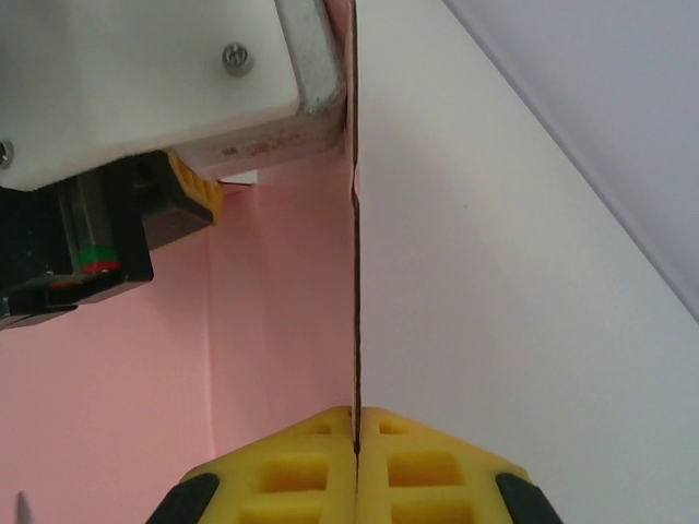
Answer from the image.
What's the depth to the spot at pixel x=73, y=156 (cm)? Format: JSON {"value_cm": 7.9}
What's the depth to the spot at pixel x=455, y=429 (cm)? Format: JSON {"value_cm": 32.5}
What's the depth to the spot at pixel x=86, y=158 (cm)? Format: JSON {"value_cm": 8.0}
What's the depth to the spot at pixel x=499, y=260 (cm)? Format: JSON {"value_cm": 39.3}
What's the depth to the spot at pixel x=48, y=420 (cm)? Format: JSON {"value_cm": 24.9}
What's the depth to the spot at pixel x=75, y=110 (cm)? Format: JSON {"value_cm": 7.8}
